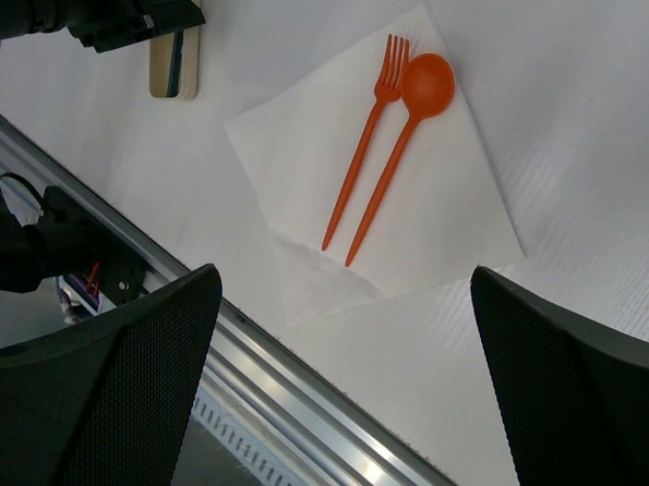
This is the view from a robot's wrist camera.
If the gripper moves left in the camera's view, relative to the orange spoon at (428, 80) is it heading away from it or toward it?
away from it
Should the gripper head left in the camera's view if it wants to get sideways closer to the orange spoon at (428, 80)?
no
